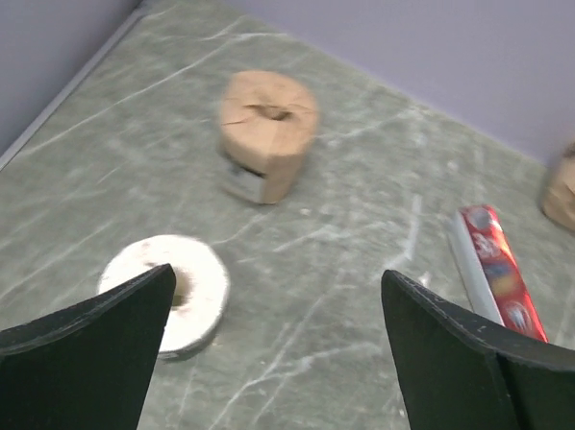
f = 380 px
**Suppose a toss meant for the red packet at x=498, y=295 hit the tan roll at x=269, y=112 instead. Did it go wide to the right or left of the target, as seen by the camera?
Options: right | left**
left

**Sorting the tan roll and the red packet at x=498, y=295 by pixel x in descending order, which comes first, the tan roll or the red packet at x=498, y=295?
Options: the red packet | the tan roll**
the red packet

